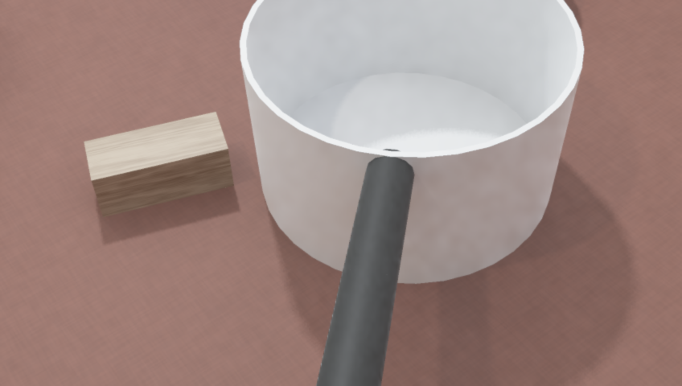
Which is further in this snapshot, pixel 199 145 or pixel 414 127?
pixel 414 127

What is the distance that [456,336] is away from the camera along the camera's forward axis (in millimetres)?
463

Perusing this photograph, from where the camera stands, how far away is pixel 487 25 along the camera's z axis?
54.5 cm

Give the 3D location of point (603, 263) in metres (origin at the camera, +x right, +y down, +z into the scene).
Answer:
(0.137, 0.037, 0.491)

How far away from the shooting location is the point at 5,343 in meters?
0.466

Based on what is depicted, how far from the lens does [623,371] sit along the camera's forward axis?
1.466 feet

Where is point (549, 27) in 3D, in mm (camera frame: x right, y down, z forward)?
(111, -88, 502)

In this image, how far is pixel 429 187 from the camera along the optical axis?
429 millimetres

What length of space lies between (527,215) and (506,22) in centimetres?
12.0

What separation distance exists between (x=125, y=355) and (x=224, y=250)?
7.8cm

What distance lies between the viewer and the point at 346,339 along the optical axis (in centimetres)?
32.6

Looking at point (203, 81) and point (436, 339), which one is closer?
point (436, 339)

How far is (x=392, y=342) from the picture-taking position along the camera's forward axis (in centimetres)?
46.1

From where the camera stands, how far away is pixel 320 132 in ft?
1.827

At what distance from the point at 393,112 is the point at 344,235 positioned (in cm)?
12.5

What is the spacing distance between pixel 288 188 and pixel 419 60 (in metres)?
0.157

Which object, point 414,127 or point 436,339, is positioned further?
point 414,127

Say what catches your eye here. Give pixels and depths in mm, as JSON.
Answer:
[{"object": "pot", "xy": [405, 105], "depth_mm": 571}]
